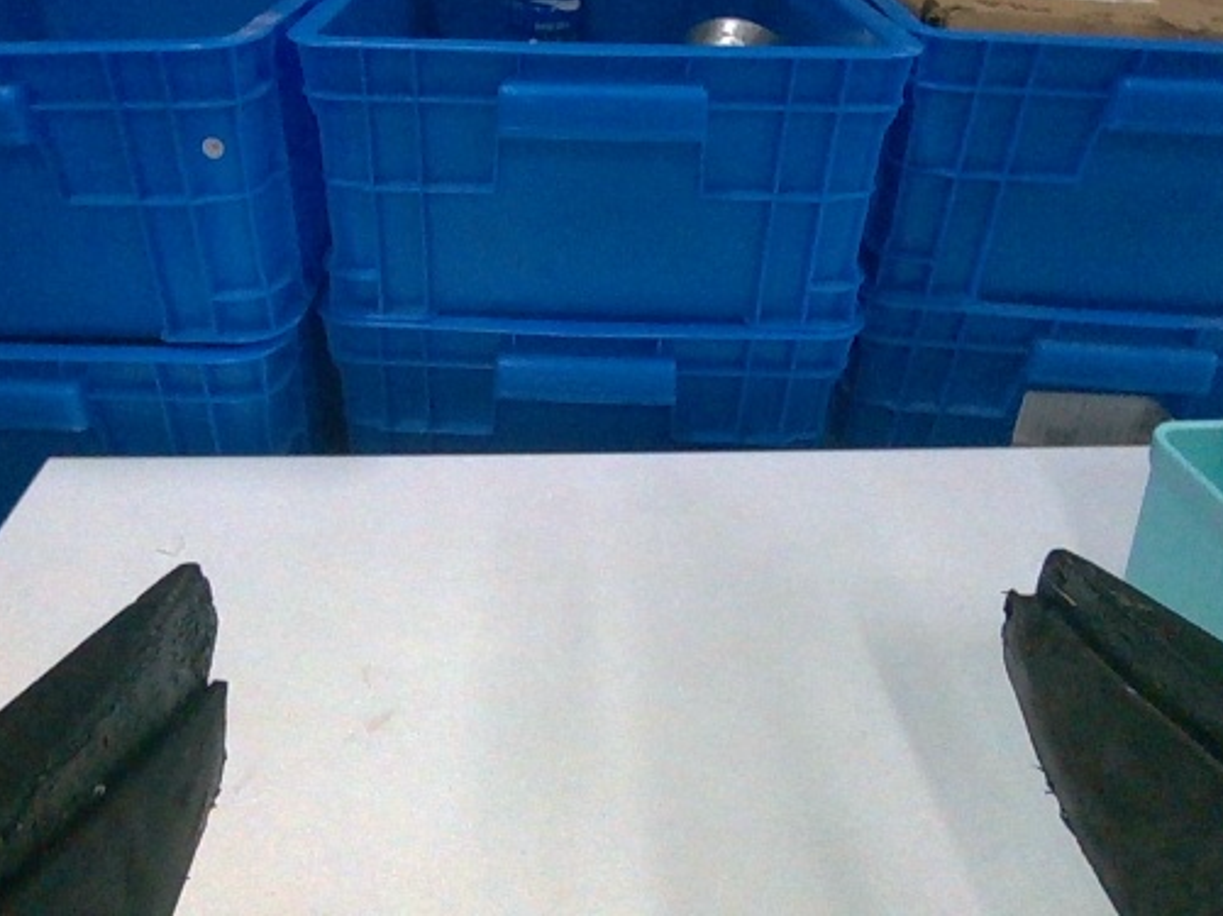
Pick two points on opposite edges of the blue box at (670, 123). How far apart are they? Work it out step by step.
True size ≈ 28.9 cm
Edges: (319, 117), (885, 127)
Size in the image = sqrt((885 - 319)^2 + (127 - 117)^2) = 566 px
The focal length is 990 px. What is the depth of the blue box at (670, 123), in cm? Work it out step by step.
Distance = focal length * true size / size in the image = 990 * 28.9 / 566 = 50.5 cm
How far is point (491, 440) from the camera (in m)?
0.60
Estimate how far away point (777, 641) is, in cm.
42.9
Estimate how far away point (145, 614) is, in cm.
8.8
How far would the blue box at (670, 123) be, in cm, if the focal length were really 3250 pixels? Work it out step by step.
Distance = focal length * true size / size in the image = 3250 * 28.9 / 566 = 165.9 cm
